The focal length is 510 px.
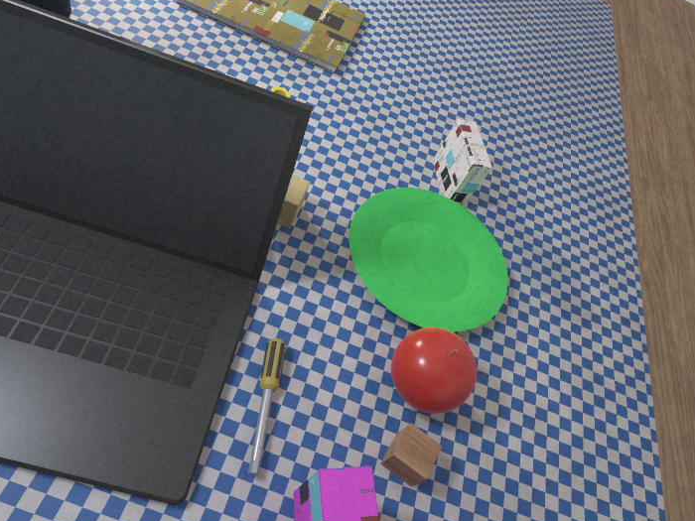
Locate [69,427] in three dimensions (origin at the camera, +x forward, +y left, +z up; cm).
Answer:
(39.2, 21.3, -12.8)

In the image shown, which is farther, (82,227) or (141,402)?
(82,227)

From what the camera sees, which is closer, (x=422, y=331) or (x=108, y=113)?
(x=108, y=113)

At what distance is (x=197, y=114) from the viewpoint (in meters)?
0.399

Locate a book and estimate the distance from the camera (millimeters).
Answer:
(274,11), 774 millimeters

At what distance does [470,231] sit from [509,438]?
24.6 cm

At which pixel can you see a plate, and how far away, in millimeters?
(428, 259), 601 millimeters

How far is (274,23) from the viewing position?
757mm

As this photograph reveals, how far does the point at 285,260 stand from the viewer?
1.795 feet

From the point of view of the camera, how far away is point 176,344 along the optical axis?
45.0 centimetres

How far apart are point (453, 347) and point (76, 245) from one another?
35.8 cm

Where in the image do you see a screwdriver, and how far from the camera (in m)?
(268, 388), 0.452 m

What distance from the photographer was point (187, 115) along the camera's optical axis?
400 mm

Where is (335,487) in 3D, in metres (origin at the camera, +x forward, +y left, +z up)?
(0.350, 0.008, -0.155)

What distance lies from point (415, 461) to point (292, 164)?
0.270 metres

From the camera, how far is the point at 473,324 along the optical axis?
0.553 m

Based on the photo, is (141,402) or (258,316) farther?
(258,316)

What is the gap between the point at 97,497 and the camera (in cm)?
38.3

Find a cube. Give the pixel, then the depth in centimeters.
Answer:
(411, 455), 43.6 centimeters

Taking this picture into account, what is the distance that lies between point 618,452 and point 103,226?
56.7 cm

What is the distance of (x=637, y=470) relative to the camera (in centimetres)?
53.3
